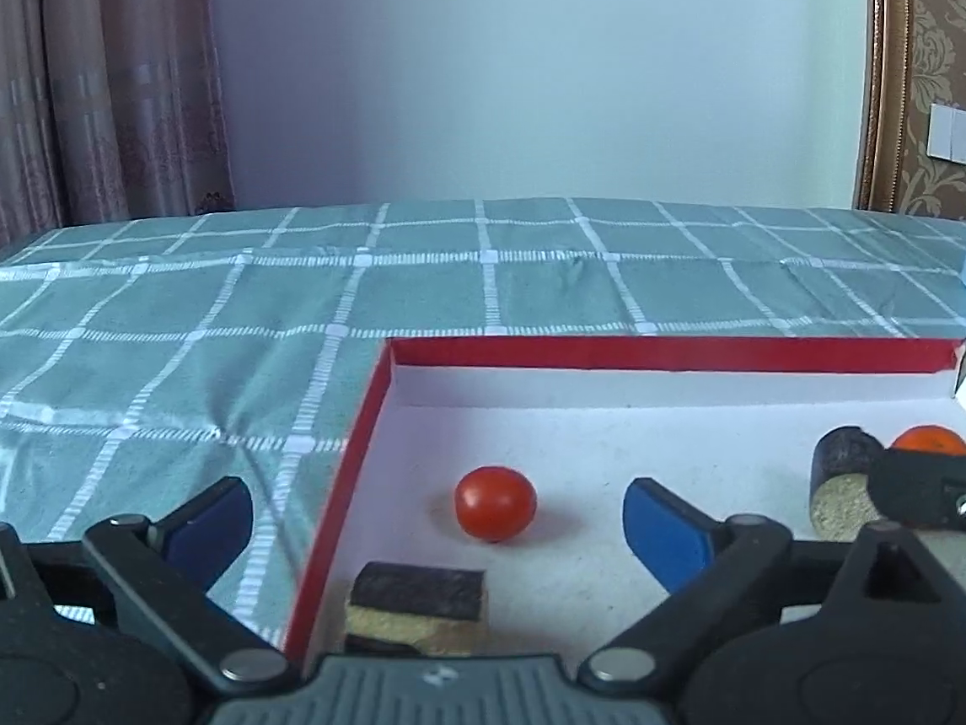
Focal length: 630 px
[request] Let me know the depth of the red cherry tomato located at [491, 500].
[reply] It's 20.5 centimeters away.
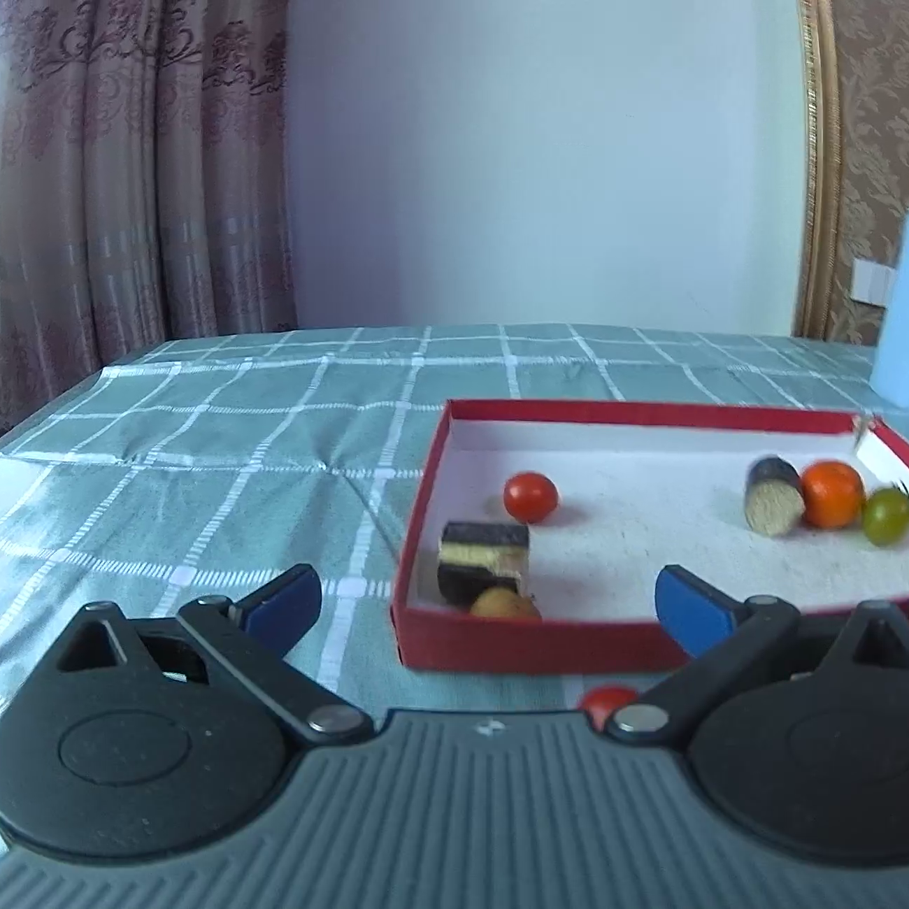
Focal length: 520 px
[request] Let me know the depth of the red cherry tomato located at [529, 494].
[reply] It's 25.8 centimeters away.
